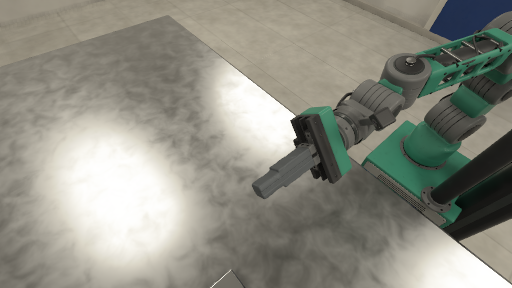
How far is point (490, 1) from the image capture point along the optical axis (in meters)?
2.387

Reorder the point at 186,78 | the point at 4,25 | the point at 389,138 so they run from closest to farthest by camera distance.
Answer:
the point at 389,138
the point at 186,78
the point at 4,25

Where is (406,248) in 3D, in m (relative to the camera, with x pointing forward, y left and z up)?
(0.633, -0.384, -0.266)

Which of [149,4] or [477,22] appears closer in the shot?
[477,22]

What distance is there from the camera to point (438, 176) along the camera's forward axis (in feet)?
2.790

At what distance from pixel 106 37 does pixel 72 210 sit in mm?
875

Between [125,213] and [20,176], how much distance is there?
0.346 m

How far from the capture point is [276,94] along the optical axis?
2.228 metres

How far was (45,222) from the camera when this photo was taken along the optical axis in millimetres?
637

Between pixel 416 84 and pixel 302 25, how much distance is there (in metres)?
2.923

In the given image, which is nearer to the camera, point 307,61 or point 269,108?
point 269,108

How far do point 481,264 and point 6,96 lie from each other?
1572 millimetres

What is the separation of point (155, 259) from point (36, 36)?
3.251 metres

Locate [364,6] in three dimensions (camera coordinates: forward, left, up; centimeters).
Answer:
(330.3, -144.3, 182.8)

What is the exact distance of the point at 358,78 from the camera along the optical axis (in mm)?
2417

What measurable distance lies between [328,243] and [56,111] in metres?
0.988

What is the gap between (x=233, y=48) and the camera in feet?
8.687

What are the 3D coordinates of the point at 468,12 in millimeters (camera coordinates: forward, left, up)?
(2547, -2179, 1349)

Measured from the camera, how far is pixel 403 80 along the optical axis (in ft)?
1.384

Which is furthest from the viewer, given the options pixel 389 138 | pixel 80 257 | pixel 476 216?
pixel 389 138

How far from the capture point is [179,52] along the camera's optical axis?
1118 mm

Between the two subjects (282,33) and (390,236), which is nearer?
(390,236)

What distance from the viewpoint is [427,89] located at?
1.514 feet
